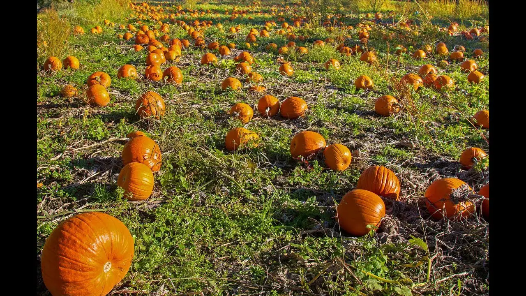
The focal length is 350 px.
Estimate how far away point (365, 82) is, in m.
6.871
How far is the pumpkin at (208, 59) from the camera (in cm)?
838.3
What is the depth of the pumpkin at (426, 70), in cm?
760.5
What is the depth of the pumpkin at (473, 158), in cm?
418.8
